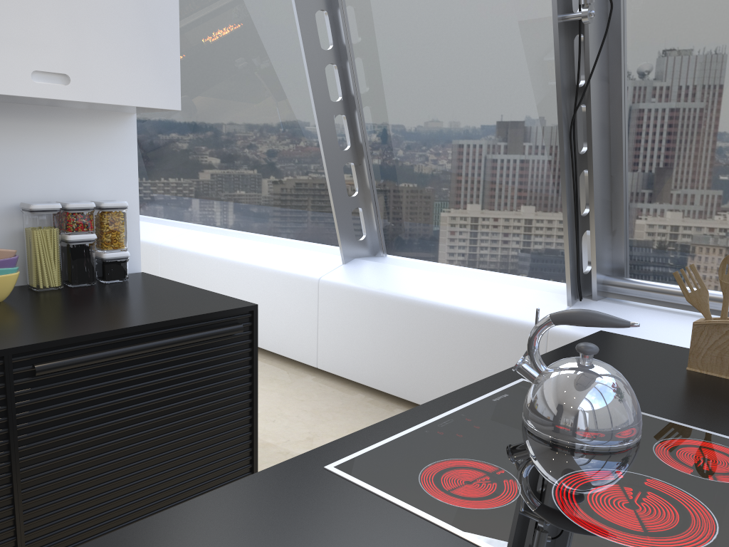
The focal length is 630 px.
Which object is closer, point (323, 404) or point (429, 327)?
point (429, 327)

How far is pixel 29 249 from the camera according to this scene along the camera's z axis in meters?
2.26

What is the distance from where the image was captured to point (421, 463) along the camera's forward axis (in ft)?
3.46

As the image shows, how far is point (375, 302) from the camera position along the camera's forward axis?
3.59 metres

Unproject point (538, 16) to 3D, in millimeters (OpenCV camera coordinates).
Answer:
(797, -1175, 2891)

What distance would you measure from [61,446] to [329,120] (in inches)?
99.4

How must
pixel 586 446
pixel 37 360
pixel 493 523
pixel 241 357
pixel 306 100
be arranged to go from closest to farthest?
pixel 493 523, pixel 586 446, pixel 37 360, pixel 241 357, pixel 306 100

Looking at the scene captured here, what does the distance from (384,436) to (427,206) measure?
2743 millimetres

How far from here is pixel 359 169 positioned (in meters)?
4.01

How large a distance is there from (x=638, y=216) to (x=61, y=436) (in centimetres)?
253

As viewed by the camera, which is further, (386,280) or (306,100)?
(306,100)

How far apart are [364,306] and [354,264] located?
16.9 inches

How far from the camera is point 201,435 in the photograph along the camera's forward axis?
210 cm

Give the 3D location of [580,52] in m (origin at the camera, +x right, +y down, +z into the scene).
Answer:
(0.89, -0.91, 2.59)

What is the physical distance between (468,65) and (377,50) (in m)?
0.62

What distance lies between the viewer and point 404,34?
11.2ft

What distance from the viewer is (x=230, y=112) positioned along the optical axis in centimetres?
475

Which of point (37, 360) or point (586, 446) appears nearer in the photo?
point (586, 446)

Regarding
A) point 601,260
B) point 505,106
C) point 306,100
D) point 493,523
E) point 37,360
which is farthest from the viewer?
point 306,100

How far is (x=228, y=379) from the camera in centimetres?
214

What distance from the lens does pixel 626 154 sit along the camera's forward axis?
9.39ft

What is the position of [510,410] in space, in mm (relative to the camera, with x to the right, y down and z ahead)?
(298, 280, 1291)

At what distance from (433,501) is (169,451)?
51.7 inches
